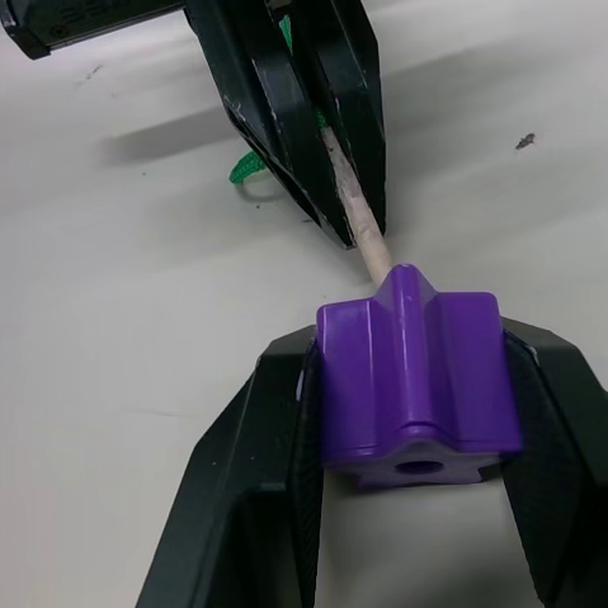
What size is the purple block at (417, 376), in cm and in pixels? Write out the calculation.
Physical size: about 3.6 cm
Opposite edges: (414, 266), (421, 482)
Size in the image = sqrt((421 - 414)^2 + (482 - 266)^2) = 216 px
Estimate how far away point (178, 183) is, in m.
0.142
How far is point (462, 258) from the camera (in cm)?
11.4
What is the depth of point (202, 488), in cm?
6.0
